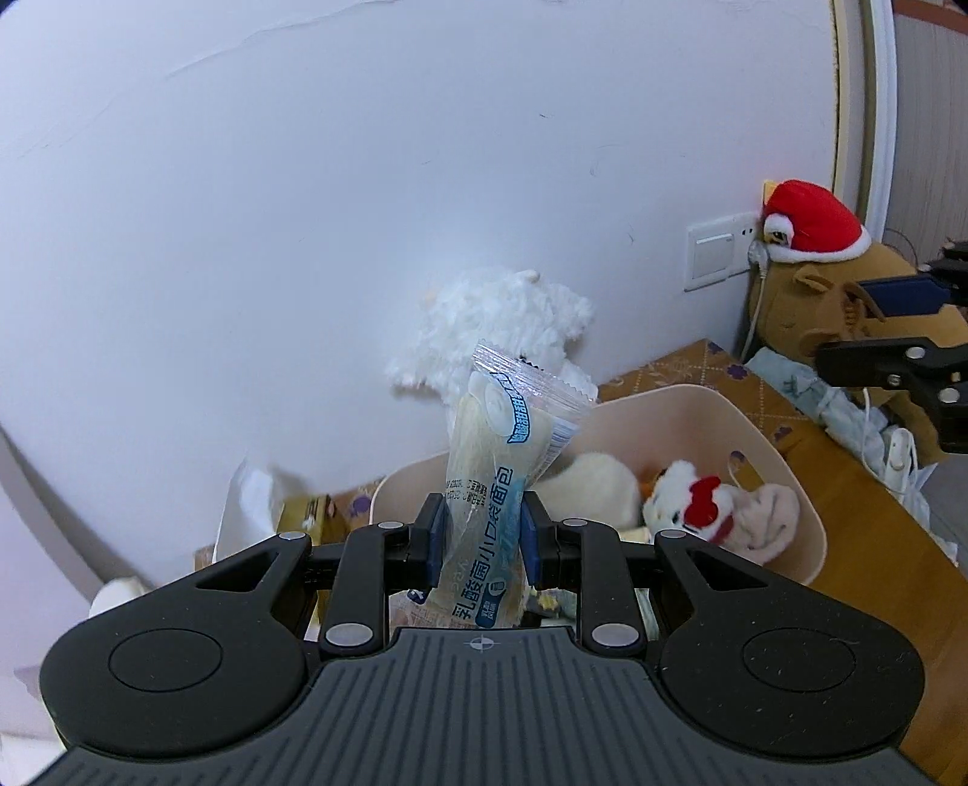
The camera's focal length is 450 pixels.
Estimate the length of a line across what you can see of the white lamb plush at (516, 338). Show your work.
Physical size ≈ 17.9 cm
Endpoints: (389, 365), (587, 324)
Size in the image = √((587 - 389)² + (365 - 324)²) = 202 px
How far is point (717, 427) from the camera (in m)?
0.354
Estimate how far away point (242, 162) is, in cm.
27.0
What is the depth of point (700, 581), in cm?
7.1
